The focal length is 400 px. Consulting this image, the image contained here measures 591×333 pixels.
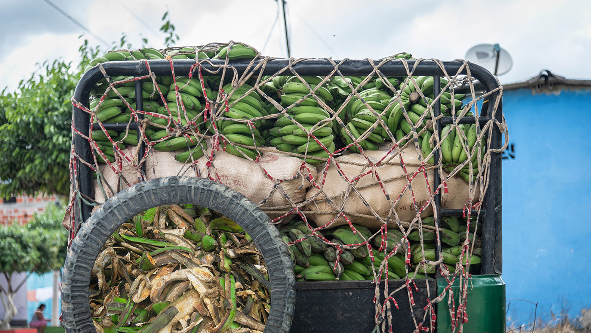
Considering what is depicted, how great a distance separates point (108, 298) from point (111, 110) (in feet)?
3.22

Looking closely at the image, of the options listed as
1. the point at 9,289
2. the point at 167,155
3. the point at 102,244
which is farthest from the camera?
the point at 9,289

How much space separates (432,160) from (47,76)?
739cm

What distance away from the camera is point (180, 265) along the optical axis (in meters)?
2.00

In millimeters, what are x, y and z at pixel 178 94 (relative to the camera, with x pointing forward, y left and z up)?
(2129, 620, 381)

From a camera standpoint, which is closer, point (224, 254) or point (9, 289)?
point (224, 254)

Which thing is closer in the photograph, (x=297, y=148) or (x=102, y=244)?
(x=102, y=244)

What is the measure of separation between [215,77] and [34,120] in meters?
5.62

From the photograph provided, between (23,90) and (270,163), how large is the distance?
7323mm

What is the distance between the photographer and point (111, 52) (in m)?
2.30

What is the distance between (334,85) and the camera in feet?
8.27

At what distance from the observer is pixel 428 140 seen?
90.0 inches

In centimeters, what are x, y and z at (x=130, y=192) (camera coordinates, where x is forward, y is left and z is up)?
(190, 78, -12)

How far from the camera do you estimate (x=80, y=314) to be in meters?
1.82

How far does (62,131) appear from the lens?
642 centimetres

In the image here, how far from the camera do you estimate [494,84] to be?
7.36 feet

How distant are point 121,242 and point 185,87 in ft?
2.92

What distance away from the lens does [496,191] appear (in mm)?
2240

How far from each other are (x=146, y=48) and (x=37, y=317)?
1161 centimetres

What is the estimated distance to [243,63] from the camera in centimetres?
214

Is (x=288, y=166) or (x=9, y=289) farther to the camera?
(x=9, y=289)

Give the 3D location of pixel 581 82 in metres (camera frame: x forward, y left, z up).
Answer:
(5.92, -4.22, 1.24)

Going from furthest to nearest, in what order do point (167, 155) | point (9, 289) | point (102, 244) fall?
point (9, 289)
point (167, 155)
point (102, 244)
